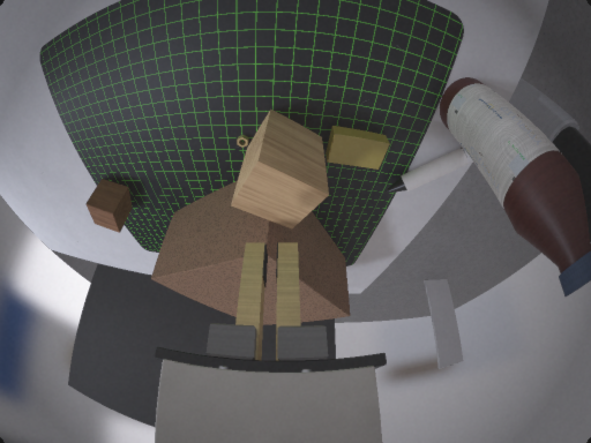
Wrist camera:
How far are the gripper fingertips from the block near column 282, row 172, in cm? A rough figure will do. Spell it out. Five centimetres.
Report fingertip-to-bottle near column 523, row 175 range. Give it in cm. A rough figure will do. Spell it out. Sixteen centimetres.
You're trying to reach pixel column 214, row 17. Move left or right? Left.
